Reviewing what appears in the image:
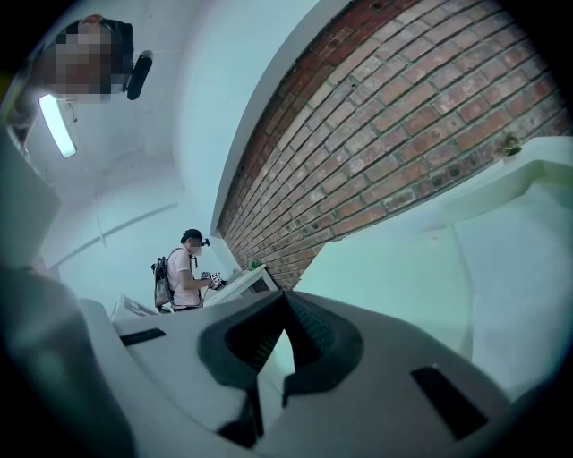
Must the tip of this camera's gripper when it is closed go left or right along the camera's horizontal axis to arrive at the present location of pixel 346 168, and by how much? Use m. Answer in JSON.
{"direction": "right", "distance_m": 0.222}

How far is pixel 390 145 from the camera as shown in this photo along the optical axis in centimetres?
31.5

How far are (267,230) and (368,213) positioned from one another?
654 mm

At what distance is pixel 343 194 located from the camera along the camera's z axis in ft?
1.601

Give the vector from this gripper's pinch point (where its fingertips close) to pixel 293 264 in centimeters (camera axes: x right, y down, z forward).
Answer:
(5.1, 20.8, 77.3)

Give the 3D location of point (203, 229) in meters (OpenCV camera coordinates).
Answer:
(-1.156, 0.060, 1.717)

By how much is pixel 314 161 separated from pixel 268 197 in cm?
37.0

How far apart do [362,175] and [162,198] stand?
8.021 ft

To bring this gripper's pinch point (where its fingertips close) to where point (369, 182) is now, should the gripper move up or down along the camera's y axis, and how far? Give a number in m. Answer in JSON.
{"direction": "up", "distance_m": 0.200}

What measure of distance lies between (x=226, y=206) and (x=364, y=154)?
4.096 ft

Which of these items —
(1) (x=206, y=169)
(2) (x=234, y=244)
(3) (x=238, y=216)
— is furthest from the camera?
(2) (x=234, y=244)

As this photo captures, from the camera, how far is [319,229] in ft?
2.066

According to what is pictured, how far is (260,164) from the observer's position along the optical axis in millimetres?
727

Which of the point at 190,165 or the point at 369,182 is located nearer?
the point at 369,182

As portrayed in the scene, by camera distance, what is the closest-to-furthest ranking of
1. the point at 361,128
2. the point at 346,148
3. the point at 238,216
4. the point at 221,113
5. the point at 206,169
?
1. the point at 361,128
2. the point at 346,148
3. the point at 221,113
4. the point at 206,169
5. the point at 238,216

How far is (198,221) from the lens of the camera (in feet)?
5.659

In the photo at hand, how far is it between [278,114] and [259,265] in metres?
1.111

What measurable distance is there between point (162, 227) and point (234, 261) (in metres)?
1.130

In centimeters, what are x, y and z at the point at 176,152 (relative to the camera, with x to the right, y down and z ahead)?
(-164.5, -109.2, 155.2)

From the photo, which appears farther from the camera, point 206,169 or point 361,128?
point 206,169

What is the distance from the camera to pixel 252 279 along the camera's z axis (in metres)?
1.040

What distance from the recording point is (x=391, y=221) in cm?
38.3

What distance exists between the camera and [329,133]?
42.6 centimetres

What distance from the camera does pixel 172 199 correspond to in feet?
5.432

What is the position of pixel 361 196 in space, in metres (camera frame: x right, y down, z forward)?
(0.268, -0.104, 0.444)

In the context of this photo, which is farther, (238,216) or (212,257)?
(212,257)

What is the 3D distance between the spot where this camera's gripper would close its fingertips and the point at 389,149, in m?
0.480
